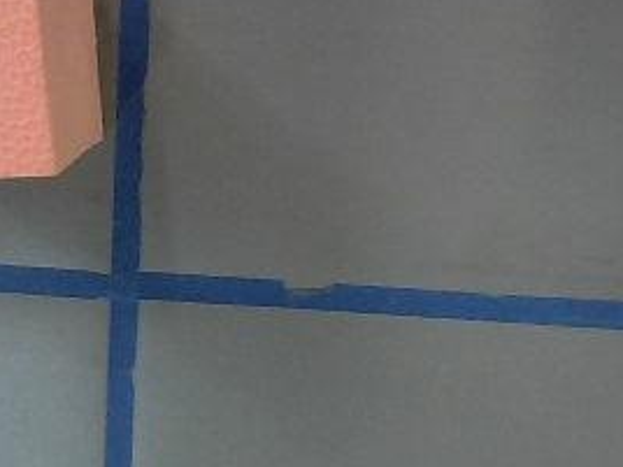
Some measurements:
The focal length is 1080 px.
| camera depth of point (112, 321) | 14.6 inches. |
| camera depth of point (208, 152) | 14.0 inches. |
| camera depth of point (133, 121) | 13.9 inches. |
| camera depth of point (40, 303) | 14.5 inches. |
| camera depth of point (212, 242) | 14.3 inches. |
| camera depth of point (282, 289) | 14.4 inches. |
